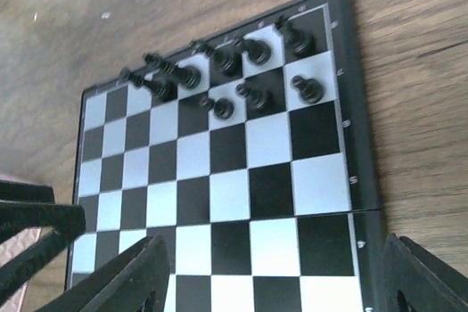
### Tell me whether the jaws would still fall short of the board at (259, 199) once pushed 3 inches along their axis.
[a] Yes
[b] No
a

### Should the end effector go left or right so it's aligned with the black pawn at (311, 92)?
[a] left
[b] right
b

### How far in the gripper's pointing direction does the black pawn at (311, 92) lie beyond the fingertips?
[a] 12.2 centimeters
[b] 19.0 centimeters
a

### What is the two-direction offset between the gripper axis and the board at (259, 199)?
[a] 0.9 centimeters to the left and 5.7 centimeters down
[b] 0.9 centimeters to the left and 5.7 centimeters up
a

